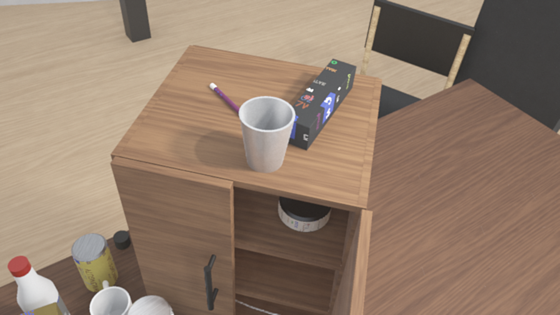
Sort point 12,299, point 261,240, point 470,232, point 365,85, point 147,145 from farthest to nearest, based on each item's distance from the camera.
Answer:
point 470,232, point 12,299, point 365,85, point 261,240, point 147,145

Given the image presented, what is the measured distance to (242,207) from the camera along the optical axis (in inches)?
29.99

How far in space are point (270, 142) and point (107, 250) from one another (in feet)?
1.65

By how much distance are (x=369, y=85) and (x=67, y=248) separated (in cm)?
165.1

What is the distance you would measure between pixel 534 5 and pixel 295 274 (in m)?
1.36

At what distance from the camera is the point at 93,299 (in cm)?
85.2

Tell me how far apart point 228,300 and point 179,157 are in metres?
0.31

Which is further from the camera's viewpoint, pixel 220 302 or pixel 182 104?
pixel 220 302

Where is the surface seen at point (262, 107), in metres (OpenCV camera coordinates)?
(-0.023, -0.067, 0.616)

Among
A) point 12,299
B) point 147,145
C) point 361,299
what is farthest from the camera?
point 12,299

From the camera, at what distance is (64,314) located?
848mm

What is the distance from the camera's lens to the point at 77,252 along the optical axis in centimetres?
88.0

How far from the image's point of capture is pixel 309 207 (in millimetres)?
725

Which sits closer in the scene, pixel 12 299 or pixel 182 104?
pixel 182 104

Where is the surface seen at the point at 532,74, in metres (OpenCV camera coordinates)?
(0.926, -0.304, 1.695)

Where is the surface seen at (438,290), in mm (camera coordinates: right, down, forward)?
(345, 291, 1005)

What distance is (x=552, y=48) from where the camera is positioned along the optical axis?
1.60 m

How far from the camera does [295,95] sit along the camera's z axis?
2.475 ft

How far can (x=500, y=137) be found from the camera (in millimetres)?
1391

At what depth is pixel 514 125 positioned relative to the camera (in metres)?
1.44

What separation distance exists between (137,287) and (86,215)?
1.25 meters

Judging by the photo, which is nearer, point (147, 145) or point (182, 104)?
point (147, 145)

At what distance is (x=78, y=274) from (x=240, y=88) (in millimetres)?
560
